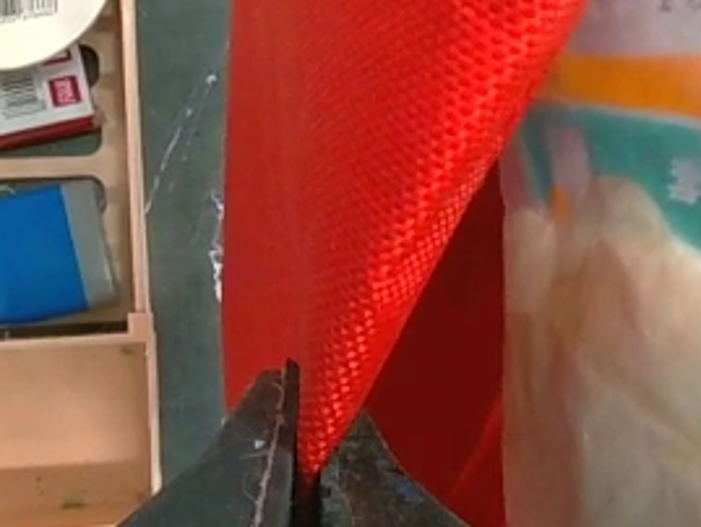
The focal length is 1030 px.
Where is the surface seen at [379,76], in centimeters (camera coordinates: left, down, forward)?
(-0.3, -2.1, 11.6)

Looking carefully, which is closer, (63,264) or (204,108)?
(63,264)

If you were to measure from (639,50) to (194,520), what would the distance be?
0.063 metres

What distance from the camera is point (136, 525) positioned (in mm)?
90

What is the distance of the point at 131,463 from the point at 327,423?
261 millimetres

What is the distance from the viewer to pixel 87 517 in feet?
1.103

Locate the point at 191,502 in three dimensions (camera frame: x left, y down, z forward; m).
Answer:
(0.015, 0.023, 0.096)

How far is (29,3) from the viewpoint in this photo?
1.057ft

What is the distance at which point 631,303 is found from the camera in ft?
0.366

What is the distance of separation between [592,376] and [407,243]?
0.027 m

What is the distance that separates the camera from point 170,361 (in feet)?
1.217

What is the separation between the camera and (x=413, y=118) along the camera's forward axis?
0.364 ft

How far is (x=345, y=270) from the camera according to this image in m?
0.118

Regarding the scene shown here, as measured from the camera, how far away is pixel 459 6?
106mm

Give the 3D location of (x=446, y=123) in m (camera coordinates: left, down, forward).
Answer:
(-0.010, -0.014, 0.107)

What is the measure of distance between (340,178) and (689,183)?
40mm

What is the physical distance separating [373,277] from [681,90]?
0.124ft

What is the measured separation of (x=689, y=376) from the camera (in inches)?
4.11

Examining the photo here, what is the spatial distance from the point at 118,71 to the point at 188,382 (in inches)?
4.54
